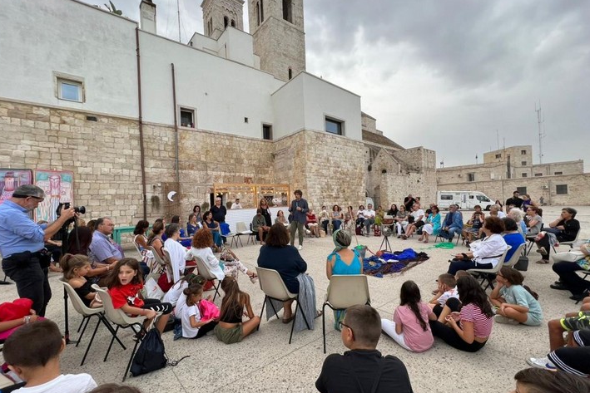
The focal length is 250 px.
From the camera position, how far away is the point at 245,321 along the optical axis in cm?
303

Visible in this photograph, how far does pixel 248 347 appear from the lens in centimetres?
263

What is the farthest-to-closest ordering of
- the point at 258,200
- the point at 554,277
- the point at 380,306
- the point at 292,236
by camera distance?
the point at 258,200
the point at 292,236
the point at 554,277
the point at 380,306

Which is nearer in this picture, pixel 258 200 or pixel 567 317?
pixel 567 317

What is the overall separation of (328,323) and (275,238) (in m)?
1.25

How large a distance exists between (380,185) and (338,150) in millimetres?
9481

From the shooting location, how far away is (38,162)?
809 cm

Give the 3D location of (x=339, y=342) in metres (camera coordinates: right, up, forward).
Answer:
(0.47, -1.56, 2.65)

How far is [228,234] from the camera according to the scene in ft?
27.7

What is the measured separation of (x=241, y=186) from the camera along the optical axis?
10944 mm

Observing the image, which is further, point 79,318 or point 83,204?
point 83,204

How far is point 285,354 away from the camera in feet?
8.12

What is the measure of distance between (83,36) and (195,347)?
11376mm

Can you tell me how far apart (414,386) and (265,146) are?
41.2 feet

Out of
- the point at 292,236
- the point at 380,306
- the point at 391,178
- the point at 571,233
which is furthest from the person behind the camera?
the point at 391,178

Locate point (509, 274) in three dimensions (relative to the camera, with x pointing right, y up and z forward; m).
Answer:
(2.45, -0.89, 2.81)

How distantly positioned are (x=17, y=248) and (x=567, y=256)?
21.9 feet

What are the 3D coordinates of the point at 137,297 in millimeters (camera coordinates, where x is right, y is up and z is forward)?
(-1598, -1038, 2591)

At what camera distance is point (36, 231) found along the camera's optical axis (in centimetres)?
260

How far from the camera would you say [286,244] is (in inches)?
121

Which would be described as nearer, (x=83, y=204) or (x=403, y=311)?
(x=403, y=311)

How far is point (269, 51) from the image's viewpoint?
18.7 meters

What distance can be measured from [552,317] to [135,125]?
1231 centimetres
